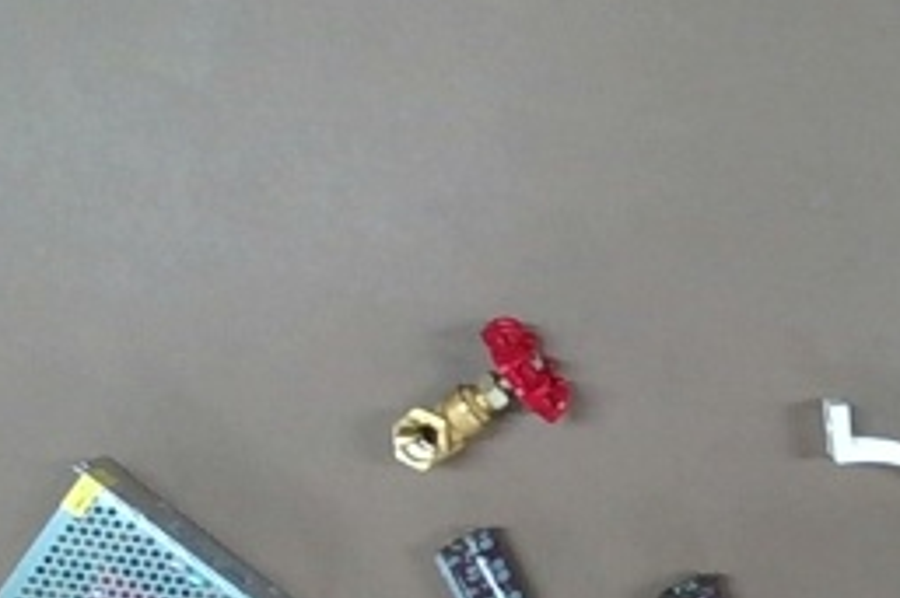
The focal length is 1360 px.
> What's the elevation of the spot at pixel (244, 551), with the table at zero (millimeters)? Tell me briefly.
It's 0 millimeters up.
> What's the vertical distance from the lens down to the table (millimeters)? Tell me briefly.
It's 618 millimeters up.
